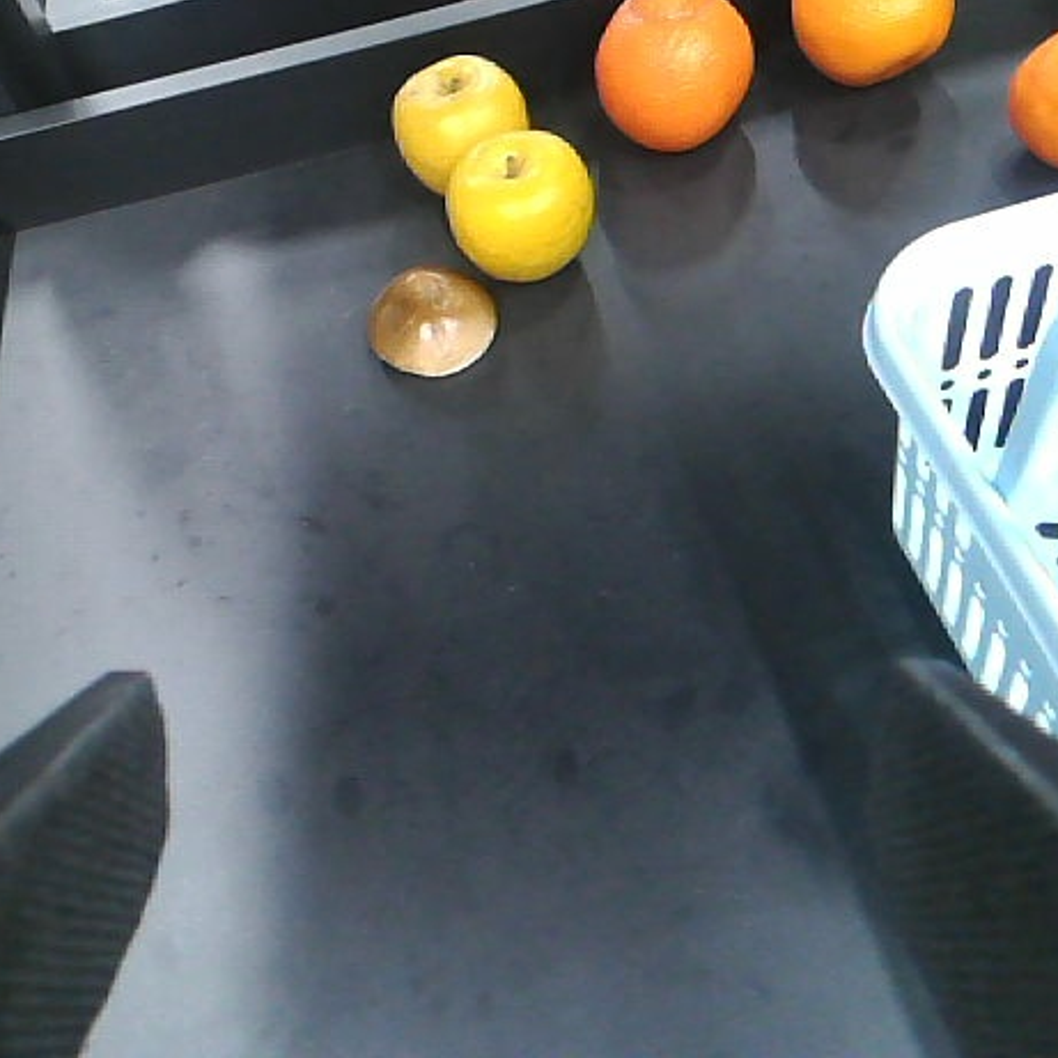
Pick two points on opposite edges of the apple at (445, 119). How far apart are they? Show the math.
Actual size ≈ 7.7 cm
Endpoints: (401, 154), (506, 72)
Apparent size = √((506 − 401)² + (154 − 72)²) = 133 px
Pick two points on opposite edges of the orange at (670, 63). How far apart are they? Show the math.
Actual size ≈ 8.9 cm
Endpoints: (610, 21), (737, 109)
Apparent size = √((737 − 610)² + (109 − 21)²) = 155 px
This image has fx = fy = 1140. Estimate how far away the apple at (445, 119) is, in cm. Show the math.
Depth = focal length × actual size / apparent size = 1140 × 7.7 / 133 = 66.0 cm
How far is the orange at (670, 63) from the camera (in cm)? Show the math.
Depth = focal length × actual size / apparent size = 1140 × 8.9 / 155 = 65.5 cm
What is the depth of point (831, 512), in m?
0.529
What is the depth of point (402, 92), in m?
0.670
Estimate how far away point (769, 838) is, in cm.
44.5
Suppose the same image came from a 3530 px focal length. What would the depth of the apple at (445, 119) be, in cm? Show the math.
Depth = focal length × actual size / apparent size = 3530 × 7.7 / 133 = 204.4 cm
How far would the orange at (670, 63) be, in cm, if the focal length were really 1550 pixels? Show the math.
Depth = focal length × actual size / apparent size = 1550 × 8.9 / 155 = 89.0 cm
